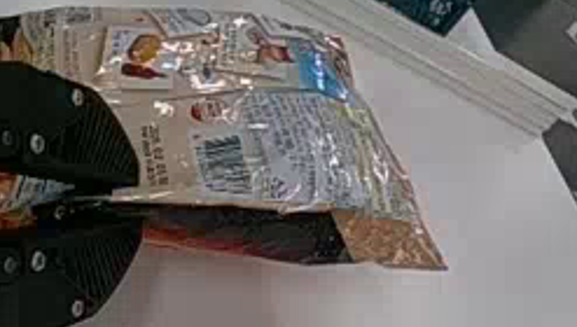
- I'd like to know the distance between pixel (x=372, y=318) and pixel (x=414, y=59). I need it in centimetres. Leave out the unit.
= 35.0
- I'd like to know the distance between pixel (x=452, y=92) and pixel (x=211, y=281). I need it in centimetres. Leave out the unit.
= 42.1
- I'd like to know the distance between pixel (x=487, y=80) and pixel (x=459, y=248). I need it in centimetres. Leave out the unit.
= 27.8
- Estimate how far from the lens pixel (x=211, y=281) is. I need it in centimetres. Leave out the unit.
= 25.2
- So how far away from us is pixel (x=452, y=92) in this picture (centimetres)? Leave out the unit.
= 58.0
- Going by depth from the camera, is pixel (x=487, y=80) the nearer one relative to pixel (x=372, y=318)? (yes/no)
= No.
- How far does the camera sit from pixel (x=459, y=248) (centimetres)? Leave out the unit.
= 37.9
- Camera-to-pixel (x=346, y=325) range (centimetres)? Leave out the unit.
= 27.3
